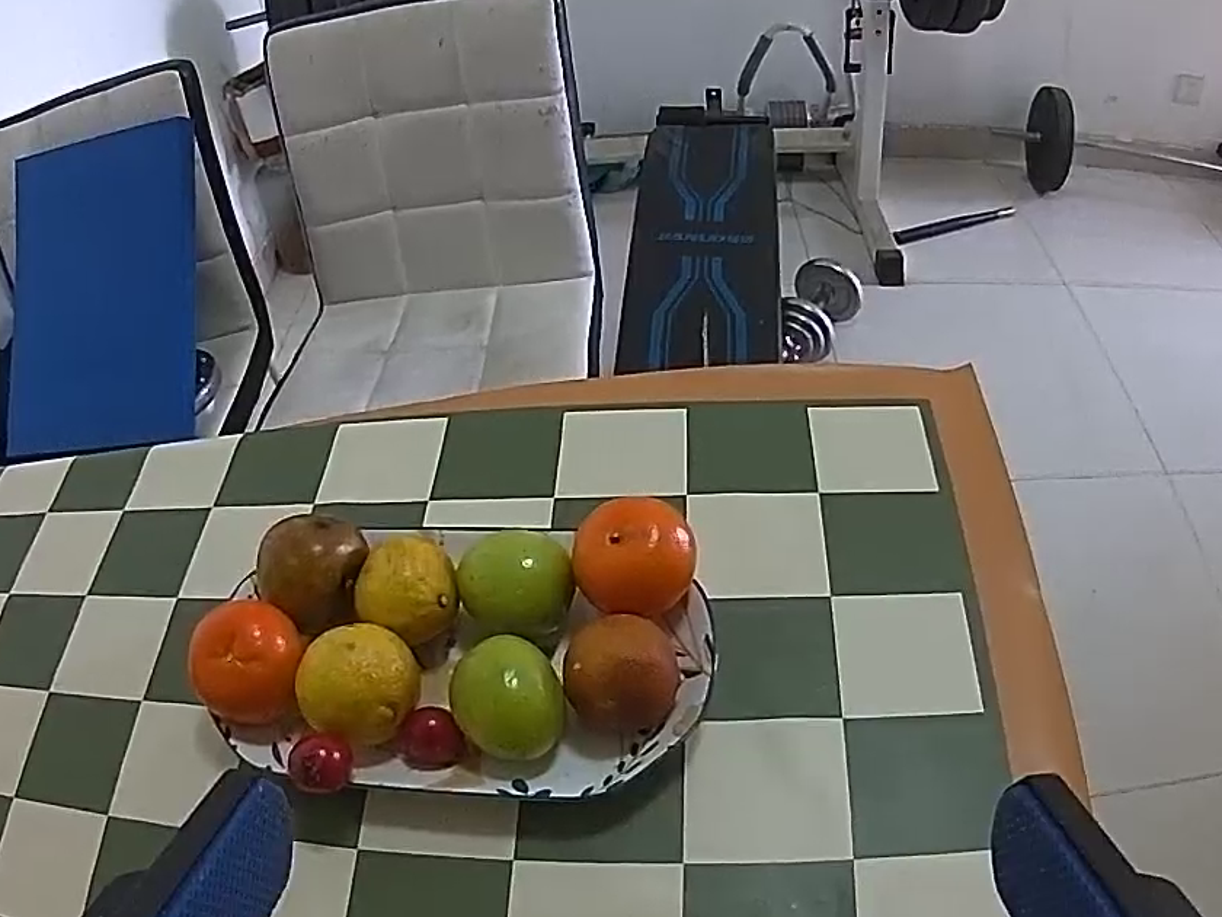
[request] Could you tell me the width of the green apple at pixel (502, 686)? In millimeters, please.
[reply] 55 millimeters
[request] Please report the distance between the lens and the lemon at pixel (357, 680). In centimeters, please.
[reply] 40.9 centimeters
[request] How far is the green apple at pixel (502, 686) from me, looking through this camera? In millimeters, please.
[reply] 412 millimeters
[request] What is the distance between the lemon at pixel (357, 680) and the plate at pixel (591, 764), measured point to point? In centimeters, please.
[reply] 12.1 centimeters
